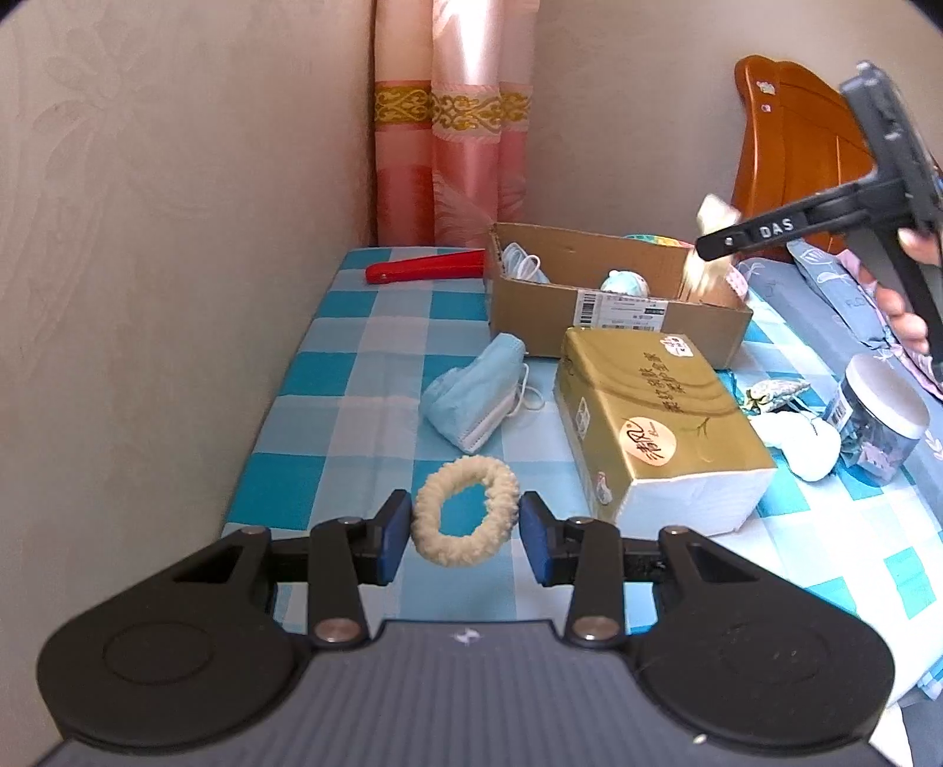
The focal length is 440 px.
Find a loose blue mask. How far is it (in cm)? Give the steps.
Position in the image: (478, 396)
Edges: (461, 368), (508, 416)
Span in the image = sqrt((508 - 461)**2 + (416 - 368)**2) = 67 px
Real span ~ 4.3 cm
Distance from the camera = focal length * real span / span in the image = 440 * 4.3 / 67 = 28.2 cm
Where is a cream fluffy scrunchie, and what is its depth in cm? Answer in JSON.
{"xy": [466, 511], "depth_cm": 23.9}
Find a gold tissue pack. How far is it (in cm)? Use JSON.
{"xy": [655, 425], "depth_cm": 20.7}
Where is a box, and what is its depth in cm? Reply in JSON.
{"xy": [613, 295], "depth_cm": 30.8}
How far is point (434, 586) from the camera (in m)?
0.203
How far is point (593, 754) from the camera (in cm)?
3.6
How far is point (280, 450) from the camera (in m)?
0.267
